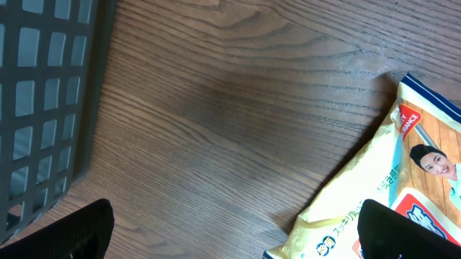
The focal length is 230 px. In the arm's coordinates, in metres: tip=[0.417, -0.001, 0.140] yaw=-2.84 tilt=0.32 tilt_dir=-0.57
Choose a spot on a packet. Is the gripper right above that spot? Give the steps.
Packet: at (413, 147)
Going straight down, the gripper lands at: (260, 133)
Error right in the picture ≈ 0.119 m
Error up in the picture ≈ 0.004 m
Picture right, in the arm's axes = (cos(yaw), sin(yaw)) = (cos(-2.84), sin(-2.84)) = (-0.955, -0.297)
Picture up, in the arm's axes = (-sin(yaw), cos(yaw)) = (0.297, -0.955)
Move = error right * picture right + error up * picture up = 0.119 * (-0.955, -0.297) + 0.004 * (0.297, -0.955) = (-0.112, -0.039) m
Goal = tip + move = (0.417, -0.001) + (-0.112, -0.039) = (0.305, -0.040) m
Distance to move = sqrt((-0.112)^2 + (-0.039)^2) = 0.119 m
Lined up (within 0.02 m)? 0.119 >= 0.02, so no
